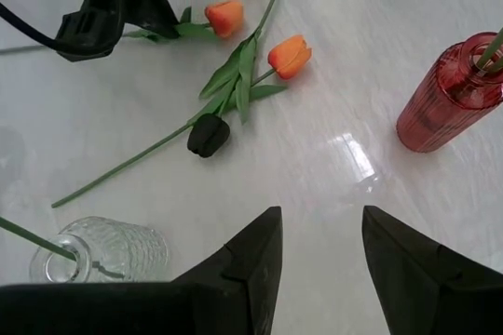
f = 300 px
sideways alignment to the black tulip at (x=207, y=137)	left: 9.5 cm
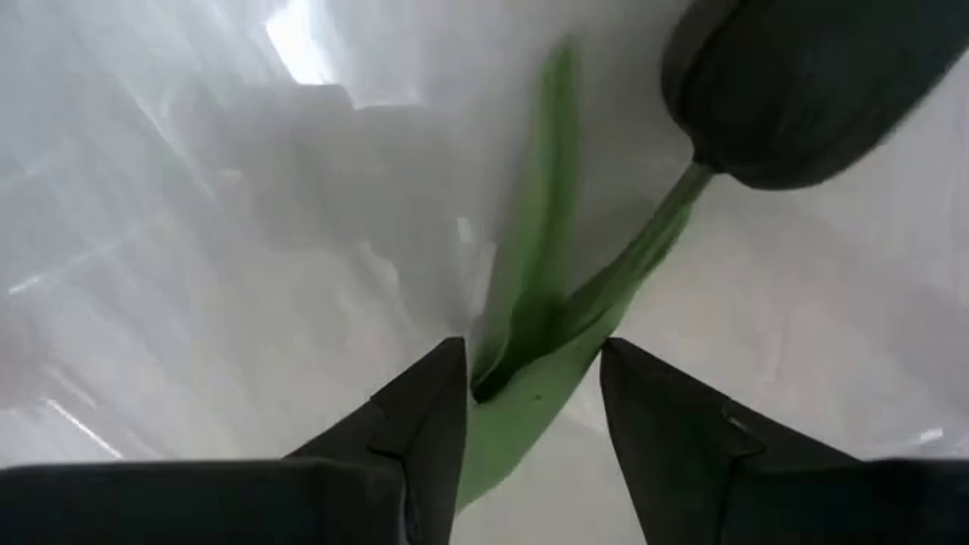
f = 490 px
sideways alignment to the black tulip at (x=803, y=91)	right: 4.2 cm
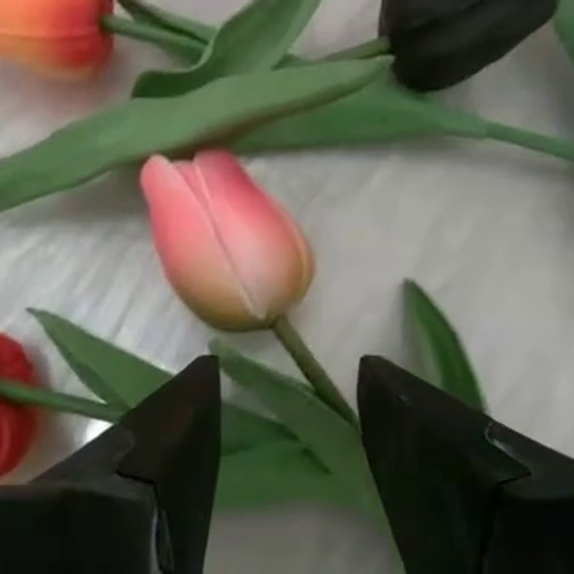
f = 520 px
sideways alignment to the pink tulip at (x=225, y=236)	left: 1.4 cm
